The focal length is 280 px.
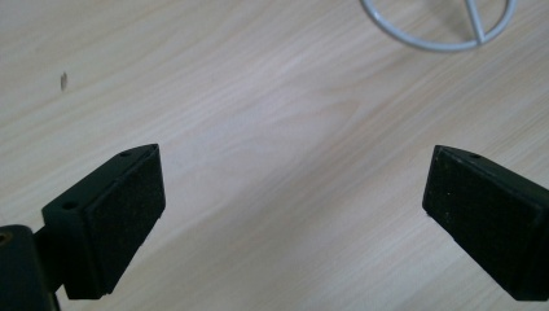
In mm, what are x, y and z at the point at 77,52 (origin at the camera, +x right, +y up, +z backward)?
(-163, 85, -230)

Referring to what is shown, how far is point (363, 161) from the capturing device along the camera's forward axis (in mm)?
209

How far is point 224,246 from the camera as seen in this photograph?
19.2 cm

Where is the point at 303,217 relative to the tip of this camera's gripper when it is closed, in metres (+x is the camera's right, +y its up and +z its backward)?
(0.010, -0.041, -0.086)

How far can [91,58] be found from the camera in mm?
229

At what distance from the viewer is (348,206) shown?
200 mm

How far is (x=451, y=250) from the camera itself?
193 millimetres

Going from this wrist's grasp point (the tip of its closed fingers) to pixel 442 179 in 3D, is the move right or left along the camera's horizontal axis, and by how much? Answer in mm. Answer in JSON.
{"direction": "right", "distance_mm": 44}

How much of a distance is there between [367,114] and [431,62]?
0.07 metres

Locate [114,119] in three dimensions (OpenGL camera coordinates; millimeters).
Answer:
(-123, 28, -215)

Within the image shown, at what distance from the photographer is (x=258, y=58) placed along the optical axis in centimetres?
23.0

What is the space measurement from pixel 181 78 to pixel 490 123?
0.806ft

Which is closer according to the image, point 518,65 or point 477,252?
point 477,252

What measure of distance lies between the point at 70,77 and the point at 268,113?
0.16m

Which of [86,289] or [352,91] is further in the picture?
[352,91]

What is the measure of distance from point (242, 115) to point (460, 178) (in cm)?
16.1

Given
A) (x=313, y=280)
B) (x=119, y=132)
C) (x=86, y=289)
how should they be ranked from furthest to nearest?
(x=119, y=132) → (x=313, y=280) → (x=86, y=289)

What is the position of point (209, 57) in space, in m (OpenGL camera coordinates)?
(-0.054, 0.080, -0.230)

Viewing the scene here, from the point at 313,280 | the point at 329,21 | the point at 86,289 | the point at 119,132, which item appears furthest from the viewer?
the point at 329,21

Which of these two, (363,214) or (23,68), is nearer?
(363,214)

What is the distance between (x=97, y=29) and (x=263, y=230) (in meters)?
0.22

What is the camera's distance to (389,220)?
19.8cm

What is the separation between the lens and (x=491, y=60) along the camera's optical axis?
232 millimetres

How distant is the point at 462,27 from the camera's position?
24.0 cm

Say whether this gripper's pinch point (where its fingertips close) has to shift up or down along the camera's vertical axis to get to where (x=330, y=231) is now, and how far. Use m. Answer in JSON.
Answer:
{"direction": "down", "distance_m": 0.051}

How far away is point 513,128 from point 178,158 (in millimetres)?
259

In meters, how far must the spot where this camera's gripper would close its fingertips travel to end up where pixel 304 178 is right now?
0.10
